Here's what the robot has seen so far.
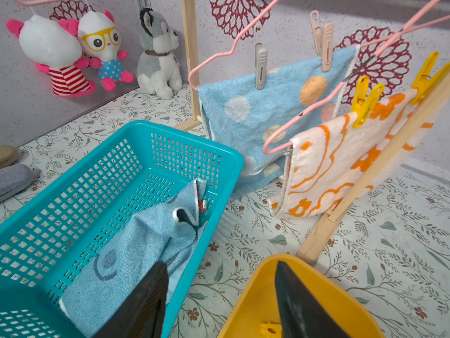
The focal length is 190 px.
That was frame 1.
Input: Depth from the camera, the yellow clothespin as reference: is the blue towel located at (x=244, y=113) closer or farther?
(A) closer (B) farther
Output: (B)
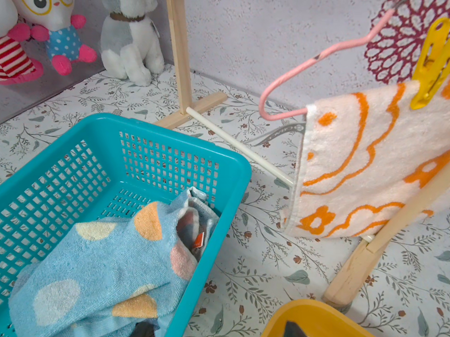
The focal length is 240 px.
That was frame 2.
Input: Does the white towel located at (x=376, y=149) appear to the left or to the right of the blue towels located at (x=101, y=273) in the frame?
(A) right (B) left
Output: (A)
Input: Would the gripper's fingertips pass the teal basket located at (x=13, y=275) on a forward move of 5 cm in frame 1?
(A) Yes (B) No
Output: (B)
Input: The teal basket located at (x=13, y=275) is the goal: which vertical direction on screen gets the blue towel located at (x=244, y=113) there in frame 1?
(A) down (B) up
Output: (A)
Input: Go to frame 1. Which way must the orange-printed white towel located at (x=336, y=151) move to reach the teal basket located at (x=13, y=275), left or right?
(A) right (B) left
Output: (B)
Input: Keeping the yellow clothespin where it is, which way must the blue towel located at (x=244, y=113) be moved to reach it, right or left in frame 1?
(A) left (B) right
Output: (B)
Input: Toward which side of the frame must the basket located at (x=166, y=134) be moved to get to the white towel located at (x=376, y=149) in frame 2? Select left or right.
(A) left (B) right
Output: (B)
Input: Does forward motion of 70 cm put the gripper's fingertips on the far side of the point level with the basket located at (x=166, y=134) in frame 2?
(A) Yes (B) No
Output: (A)
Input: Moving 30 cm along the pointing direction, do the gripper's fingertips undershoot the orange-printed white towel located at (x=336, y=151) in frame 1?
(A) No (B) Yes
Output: (A)
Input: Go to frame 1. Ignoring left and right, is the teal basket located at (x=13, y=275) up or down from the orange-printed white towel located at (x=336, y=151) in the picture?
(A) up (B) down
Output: (B)
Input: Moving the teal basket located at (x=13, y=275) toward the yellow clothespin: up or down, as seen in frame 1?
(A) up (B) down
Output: (A)
